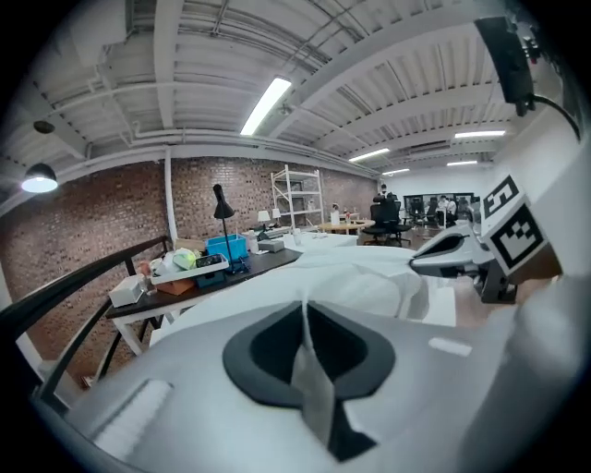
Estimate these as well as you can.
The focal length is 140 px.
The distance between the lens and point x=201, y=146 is 214 centimetres.
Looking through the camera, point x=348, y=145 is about 379 centimetres away.
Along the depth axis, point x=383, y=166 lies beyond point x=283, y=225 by 203 centimetres.
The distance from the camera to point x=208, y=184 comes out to 232 centimetres.
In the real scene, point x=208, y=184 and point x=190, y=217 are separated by 71 centimetres, point to point.
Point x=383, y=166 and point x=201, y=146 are 666 centimetres apart.
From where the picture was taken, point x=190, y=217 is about 217 centimetres away.
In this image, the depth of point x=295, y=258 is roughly 90 centimetres.
